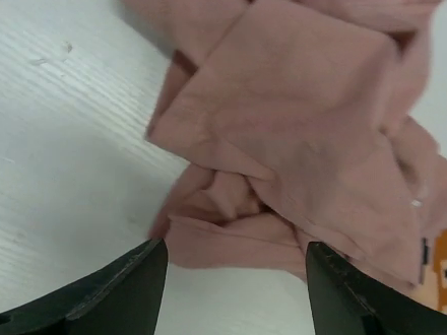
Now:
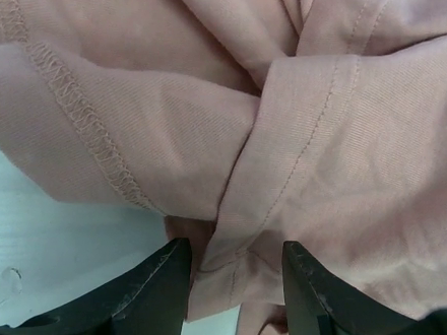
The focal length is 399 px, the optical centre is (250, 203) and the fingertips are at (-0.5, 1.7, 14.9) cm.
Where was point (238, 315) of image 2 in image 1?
[186, 167]
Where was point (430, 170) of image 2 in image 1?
[337, 100]
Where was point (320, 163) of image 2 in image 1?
[273, 60]
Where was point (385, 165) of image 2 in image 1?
[312, 84]
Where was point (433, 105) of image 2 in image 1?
[351, 60]
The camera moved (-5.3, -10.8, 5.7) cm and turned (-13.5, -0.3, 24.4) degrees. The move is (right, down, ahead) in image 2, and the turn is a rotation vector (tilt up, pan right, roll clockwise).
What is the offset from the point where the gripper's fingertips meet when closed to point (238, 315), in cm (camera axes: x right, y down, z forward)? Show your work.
Match in image 1: (186, 167)
Lens distortion: small
Without the rotation = (186, 167) rotated by (13.5, 0.3, -24.4) degrees = (156, 103)
Shift in y = 103 - 315 = -212 px
Pixels from centre = 103 - 203 = -100 px
Depth = (focal length * move down - pixels from centre * move ahead) / shift = (399 * (-10.8) - (-100) * 5.7) / (-212) = (-4309.2 - (-570)) / (-212) = -3739.2 / (-212) = 17.6 cm
Right of the camera = (x - centre x) * depth / focal length = (238 - 250) * 17.6 / 399 = -0.5 cm
Down from the camera = (y - centre y) * depth / focal length = (315 - 203) * 17.6 / 399 = 4.9 cm
Offset = (right, down, depth) - fingertips = (-0.5, 4.9, 17.6) - (-0.5, 1.7, 14.9) = (0.0, 3.2, 2.7) cm
If I closed now, would that point be between the fingertips? no
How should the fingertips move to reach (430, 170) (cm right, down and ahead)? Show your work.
Match in image 1: (337, 100)
Lens distortion: small
Without the rotation = (337, 100) rotated by (13.5, 0.3, -24.4) degrees = (272, -38)
Shift in y = -38 - 170 = -208 px
Pixels from centre = -38 - 203 = -241 px
Depth = (focal length * move down - pixels from centre * move ahead) / shift = (399 * (-10.8) - (-241) * 5.7) / (-208) = (-4309.2 - (-1373.7)) / (-208) = -2935.5 / (-208) = 14.1 cm
Right of the camera = (x - centre x) * depth / focal length = (430 - 250) * 14.1 / 399 = 6.4 cm
Down from the camera = (y - centre y) * depth / focal length = (170 - 203) * 14.1 / 399 = -1.2 cm
Offset = (right, down, depth) - fingertips = (6.4, -1.2, 14.1) - (-0.5, 1.7, 14.9) = (6.9, -2.9, -0.8) cm
If I closed now, would that point be between the fingertips? no
